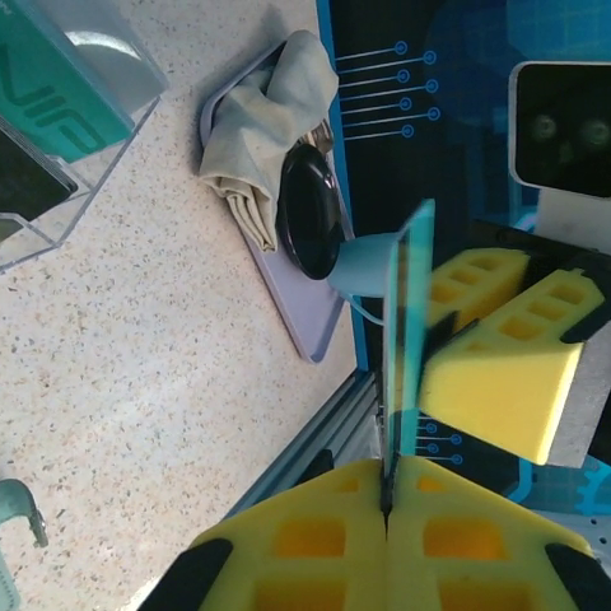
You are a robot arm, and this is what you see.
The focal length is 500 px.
Rejecting the object shown higher in the frame, which of the dark card near (x=12, y=191) or the spare teal card near (x=37, y=70) would be chosen?
Answer: The dark card.
Was the camera aimed too far right to have the spare teal card near (x=37, y=70) centred?
Answer: Yes.
Scanning the photo from top to bottom, which of the dark card near (x=12, y=191) or the spare teal card near (x=37, y=70) would you reach last?
Answer: The dark card.
